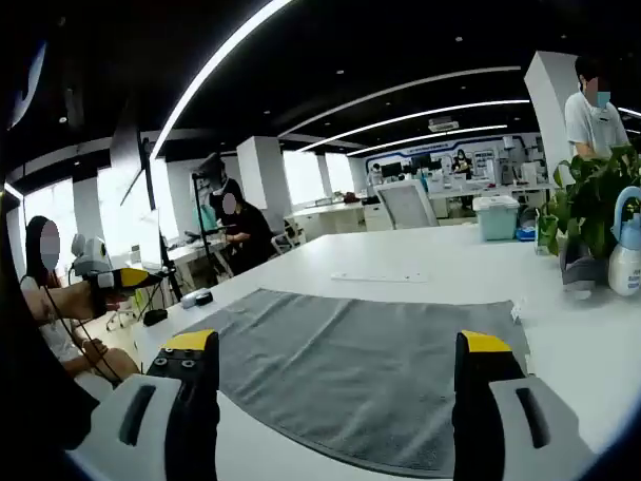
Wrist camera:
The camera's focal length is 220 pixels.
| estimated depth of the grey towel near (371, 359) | 29.7 cm. |
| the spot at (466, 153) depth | 493.7 cm. |
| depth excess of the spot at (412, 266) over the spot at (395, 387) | 38.4 cm. |
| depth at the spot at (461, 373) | 6.7 cm. |
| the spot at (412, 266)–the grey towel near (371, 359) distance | 38.7 cm. |
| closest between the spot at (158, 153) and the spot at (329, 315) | The spot at (329, 315). |
